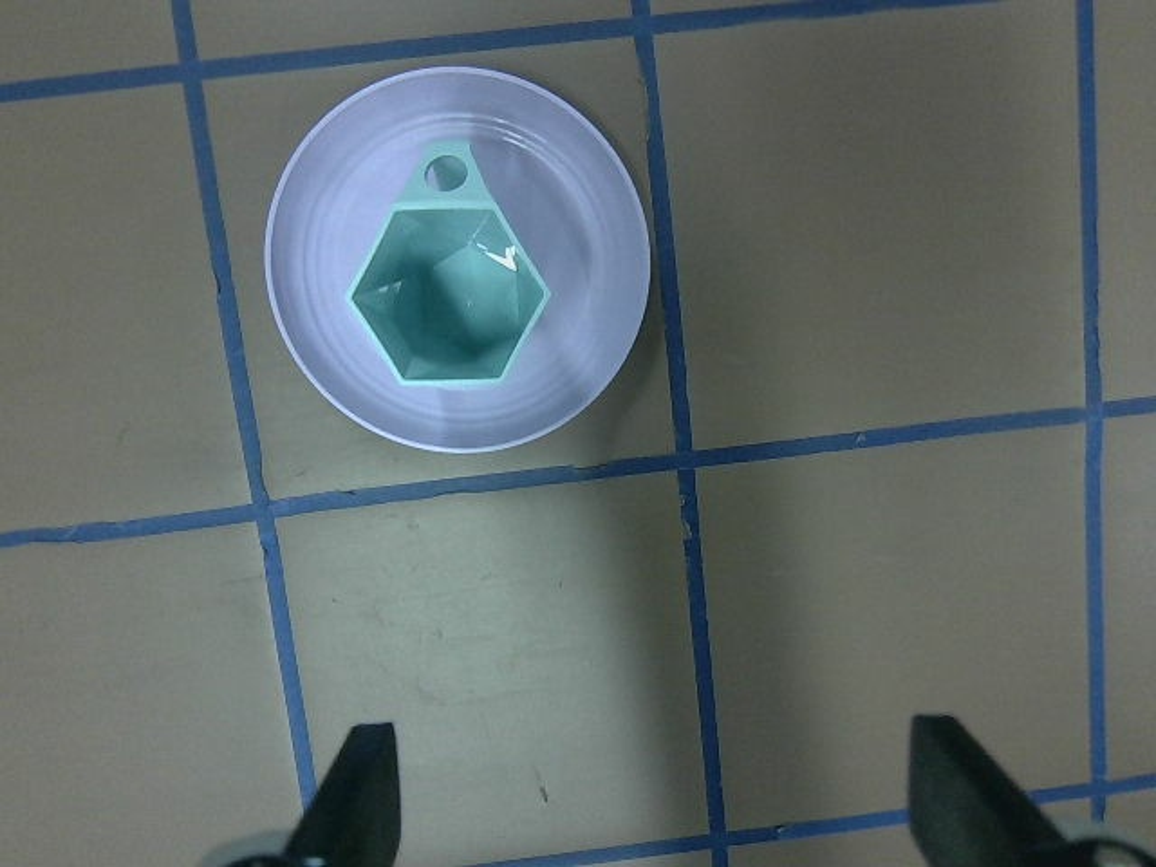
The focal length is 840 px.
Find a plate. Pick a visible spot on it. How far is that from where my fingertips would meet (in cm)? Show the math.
Where the fingertips would meet: pixel (647, 737), depth ≈ 16.0 cm
Plate: pixel (555, 176), depth ≈ 44.9 cm
Ahead = object depth − fingertip depth = 44.9 − 16.0 = 28.9 cm
Right of the fingertips ≈ -2.7 cm
Down from the fingertips ≈ -19.7 cm
Straight-line distance = √(ahead² + right² + down²) = √(28.9² + (-2.7)² + (-19.7)²) = 35.1 cm
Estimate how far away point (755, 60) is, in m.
0.46
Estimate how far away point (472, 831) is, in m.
0.51
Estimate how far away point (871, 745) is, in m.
0.51
